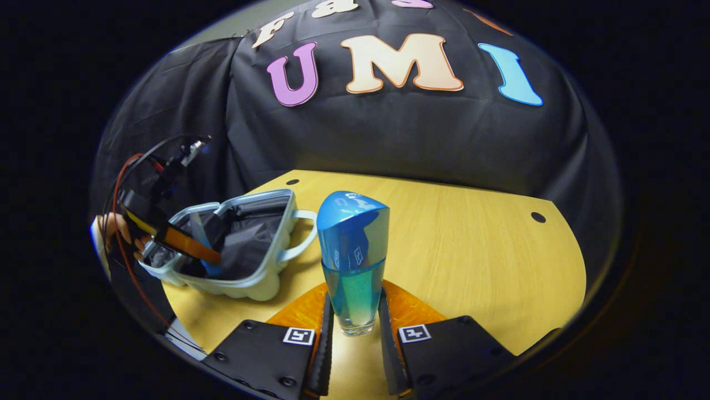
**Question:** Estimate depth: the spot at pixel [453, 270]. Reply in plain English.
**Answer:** About 0.241 meters from the camera.

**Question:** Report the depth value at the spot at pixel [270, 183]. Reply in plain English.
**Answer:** It's roughly 0.723 meters from the lens.

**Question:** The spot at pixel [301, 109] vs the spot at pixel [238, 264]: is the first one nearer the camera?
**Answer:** no

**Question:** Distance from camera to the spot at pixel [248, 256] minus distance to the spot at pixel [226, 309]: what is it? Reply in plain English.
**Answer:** The spot at pixel [248, 256] is farther by 0.103 meters.

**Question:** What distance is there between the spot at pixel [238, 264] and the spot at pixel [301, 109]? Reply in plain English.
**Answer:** 0.650 meters

